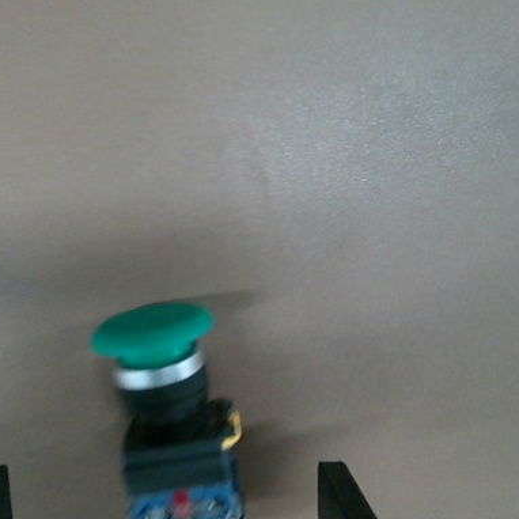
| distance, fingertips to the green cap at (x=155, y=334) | 4 centimetres |
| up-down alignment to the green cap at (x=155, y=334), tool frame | 4 centimetres up |
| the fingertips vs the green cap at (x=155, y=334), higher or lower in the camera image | lower |
